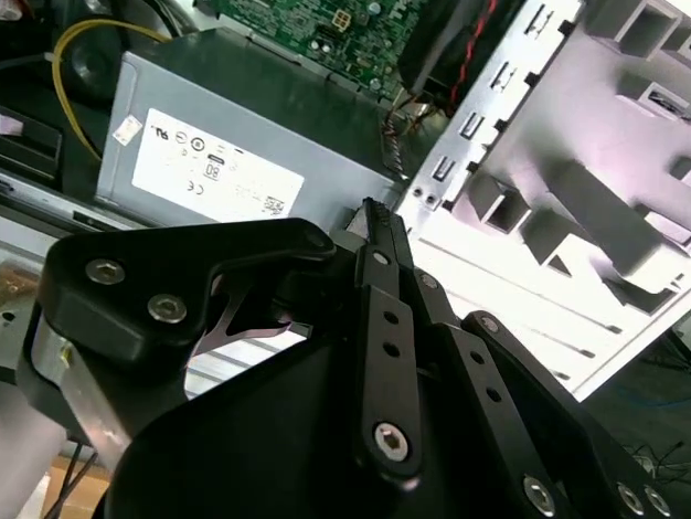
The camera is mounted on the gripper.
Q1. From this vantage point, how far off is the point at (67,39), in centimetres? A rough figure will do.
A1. Somewhere near 26 centimetres.

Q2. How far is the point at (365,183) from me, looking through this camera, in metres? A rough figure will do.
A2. The camera is 0.21 metres from the point at (365,183).

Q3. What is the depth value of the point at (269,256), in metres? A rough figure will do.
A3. Around 0.10 metres.

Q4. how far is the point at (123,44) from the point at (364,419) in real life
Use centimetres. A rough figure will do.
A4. Somewhere around 36 centimetres.

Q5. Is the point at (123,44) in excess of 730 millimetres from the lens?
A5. No.

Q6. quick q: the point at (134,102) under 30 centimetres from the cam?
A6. Yes.

